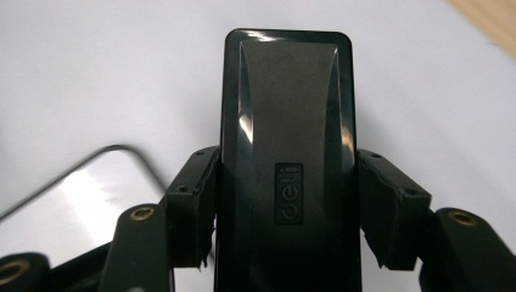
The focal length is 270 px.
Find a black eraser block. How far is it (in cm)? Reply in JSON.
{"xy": [286, 164], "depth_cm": 7.7}
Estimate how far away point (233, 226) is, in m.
0.075
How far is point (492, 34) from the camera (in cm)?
18.9
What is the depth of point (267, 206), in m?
0.076
